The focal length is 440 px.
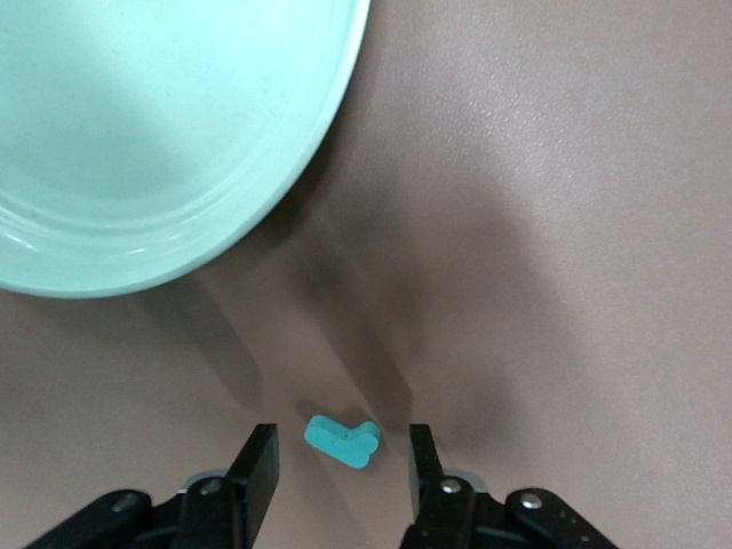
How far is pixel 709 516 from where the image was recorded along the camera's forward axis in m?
0.157

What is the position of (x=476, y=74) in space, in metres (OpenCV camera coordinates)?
(0.032, -0.062, 0.133)

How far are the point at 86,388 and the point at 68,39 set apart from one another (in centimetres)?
12.9

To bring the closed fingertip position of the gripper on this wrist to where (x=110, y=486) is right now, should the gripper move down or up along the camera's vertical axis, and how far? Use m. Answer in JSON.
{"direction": "down", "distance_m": 0.028}

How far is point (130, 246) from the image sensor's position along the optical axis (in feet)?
0.481

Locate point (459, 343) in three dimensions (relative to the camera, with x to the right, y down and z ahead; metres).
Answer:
(0.031, 0.022, 0.154)

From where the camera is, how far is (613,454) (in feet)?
0.513

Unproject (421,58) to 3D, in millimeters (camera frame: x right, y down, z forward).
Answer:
(16, -67, 134)

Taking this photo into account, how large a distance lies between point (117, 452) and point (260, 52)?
0.169 meters

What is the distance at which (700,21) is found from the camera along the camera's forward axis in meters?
0.122

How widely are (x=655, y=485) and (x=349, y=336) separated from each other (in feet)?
0.400

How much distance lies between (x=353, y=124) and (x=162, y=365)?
0.117 m

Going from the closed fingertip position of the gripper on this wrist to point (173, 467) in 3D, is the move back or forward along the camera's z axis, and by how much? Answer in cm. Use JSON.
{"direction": "forward", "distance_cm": 2.0}

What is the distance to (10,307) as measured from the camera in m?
0.176

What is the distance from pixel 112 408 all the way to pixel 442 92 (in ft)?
0.575

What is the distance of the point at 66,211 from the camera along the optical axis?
153mm

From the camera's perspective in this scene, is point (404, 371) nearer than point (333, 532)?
Yes

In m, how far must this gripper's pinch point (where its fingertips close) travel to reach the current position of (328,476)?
0.020

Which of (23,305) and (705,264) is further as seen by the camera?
(23,305)

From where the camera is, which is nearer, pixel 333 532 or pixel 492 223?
pixel 492 223

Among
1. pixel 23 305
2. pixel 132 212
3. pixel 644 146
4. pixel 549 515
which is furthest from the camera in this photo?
pixel 23 305

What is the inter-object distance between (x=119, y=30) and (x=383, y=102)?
87mm

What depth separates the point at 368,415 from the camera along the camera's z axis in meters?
0.166

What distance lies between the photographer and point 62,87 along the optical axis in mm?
146

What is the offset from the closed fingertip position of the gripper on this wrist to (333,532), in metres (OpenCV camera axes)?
(-0.005, 0.042, 0.017)

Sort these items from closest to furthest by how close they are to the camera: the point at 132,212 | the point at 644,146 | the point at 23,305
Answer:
the point at 644,146, the point at 132,212, the point at 23,305

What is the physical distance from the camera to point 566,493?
163 mm
